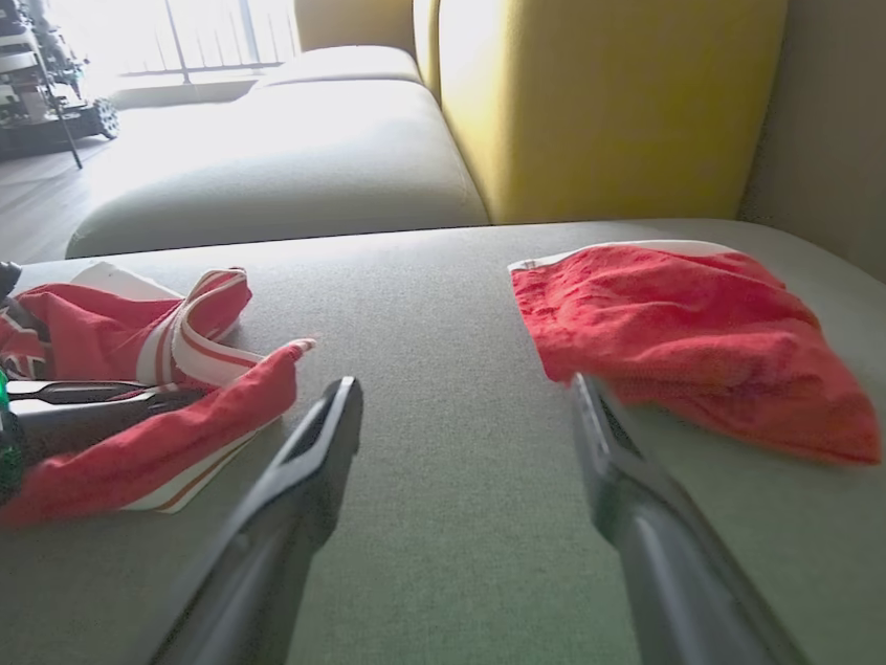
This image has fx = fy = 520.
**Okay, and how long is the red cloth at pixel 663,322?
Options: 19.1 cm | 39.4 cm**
19.1 cm

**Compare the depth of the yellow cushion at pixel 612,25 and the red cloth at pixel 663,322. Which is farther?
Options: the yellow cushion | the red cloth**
the yellow cushion

